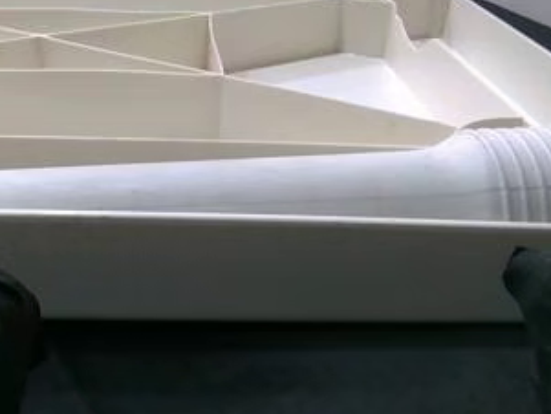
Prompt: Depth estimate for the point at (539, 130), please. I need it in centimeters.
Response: 23.1 centimeters.

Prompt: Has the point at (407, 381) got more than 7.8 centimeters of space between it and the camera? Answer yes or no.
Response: Yes.

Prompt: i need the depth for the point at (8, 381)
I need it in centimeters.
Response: 8.6 centimeters.

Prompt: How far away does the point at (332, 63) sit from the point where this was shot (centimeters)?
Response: 42.1 centimeters.

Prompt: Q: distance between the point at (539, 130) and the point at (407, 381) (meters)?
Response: 0.091 meters.

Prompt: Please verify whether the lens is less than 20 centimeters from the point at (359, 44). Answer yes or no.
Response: No.

